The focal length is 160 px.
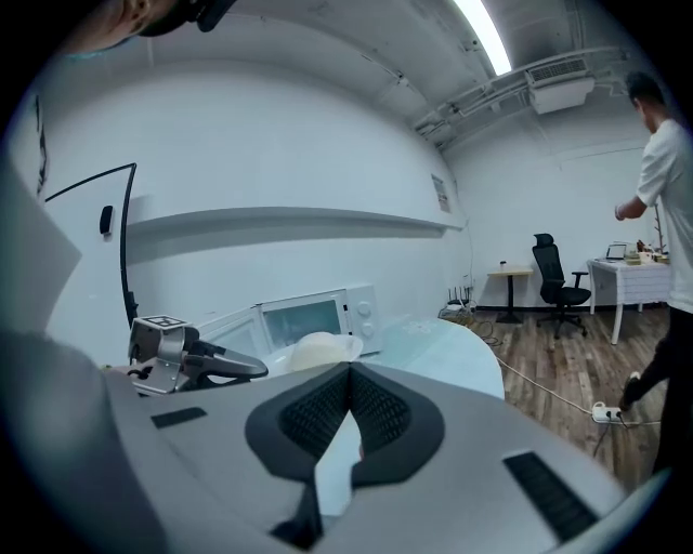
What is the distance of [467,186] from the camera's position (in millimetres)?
2213

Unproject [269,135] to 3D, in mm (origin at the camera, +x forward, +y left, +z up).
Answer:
(792, 511, 926)

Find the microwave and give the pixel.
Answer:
(309, 319)

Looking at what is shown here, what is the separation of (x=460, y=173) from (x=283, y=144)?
294.3 cm

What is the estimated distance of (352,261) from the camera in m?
1.29

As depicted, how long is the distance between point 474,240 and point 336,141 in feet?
8.30

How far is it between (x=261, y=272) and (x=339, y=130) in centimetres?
132.6

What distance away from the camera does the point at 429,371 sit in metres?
0.41

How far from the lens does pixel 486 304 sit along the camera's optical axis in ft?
7.17

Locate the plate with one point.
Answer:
[351, 347]

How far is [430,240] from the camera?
1.96 m

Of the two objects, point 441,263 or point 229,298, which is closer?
point 229,298

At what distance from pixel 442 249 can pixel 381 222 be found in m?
1.20

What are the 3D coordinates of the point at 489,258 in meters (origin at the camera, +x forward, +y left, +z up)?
(2.096, -2.219, 0.337)

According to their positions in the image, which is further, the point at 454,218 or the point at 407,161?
the point at 454,218

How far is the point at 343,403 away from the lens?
9.5cm

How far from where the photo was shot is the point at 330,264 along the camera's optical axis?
117.9cm

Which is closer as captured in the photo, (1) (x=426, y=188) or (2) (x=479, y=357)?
(2) (x=479, y=357)

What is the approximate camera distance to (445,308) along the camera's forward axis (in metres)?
2.01
